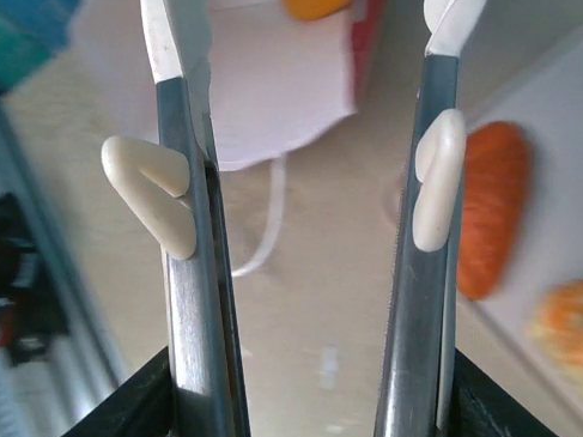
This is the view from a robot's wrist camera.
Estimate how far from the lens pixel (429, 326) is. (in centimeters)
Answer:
7.3 cm
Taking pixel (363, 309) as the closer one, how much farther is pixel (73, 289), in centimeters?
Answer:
9.5 cm
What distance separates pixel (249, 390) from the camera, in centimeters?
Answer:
38.8 cm
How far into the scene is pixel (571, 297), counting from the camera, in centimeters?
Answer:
30.0 cm
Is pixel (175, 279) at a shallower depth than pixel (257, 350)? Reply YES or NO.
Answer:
YES
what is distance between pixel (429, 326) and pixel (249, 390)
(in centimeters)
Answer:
34.3 cm
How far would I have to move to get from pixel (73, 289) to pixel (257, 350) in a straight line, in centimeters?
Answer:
21.1 cm
